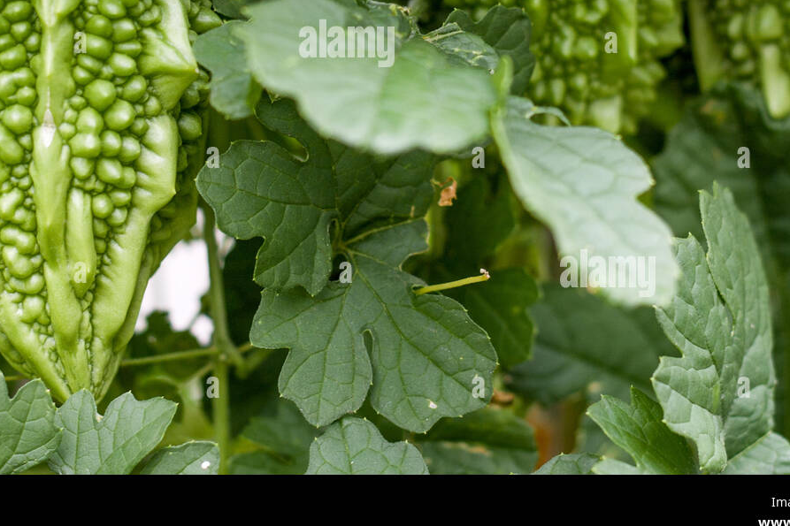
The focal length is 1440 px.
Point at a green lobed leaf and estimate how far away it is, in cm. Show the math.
Pixel: (718, 339)
Edge pixels: (716, 471), (721, 188)
Span in pixels = sqrt((721 - 716)^2 + (471 - 188)^2) = 283 px
Actual span ≈ 8.2 cm
Depth = focal length * actual span / span in pixels = 1440 * 8.2 / 283 = 41.7 cm
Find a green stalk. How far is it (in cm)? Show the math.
Pixel: (219, 343)
Edge pixels: (208, 205), (226, 469)
Span in pixels = sqrt((226 - 208)^2 + (469 - 205)^2) = 265 px
Actual span ≈ 8.5 cm
Depth = focal length * actual span / span in pixels = 1440 * 8.5 / 265 = 46.2 cm
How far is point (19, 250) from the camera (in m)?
0.40
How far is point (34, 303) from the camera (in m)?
0.41
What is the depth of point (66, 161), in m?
0.40
